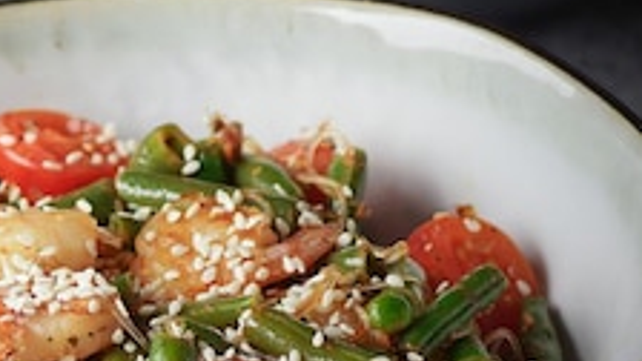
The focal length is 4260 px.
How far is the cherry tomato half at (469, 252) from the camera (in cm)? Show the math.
Edges: (410, 233), (521, 322)
Actual size ≈ 2.6 cm
Size in pixels = √((521 − 410)² + (322 − 233)²) = 142 px
Depth = focal length × actual size ÷ size in pixels = 4260 × 2.6 ÷ 142 = 78.0 cm
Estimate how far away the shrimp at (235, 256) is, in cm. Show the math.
Edges: (132, 262), (340, 230)
Actual size ≈ 3.8 cm
Size in pixels = √((340 − 132)² + (262 − 230)²) = 210 px
Depth = focal length × actual size ÷ size in pixels = 4260 × 3.8 ÷ 210 = 77.1 cm
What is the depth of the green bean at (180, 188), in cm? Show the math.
Edges: (116, 189), (237, 189)
Actual size ≈ 2.3 cm
Size in pixels = 237 − 116 = 121 px
Depth = focal length × actual size ÷ size in pixels = 4260 × 2.3 ÷ 121 = 81.0 cm
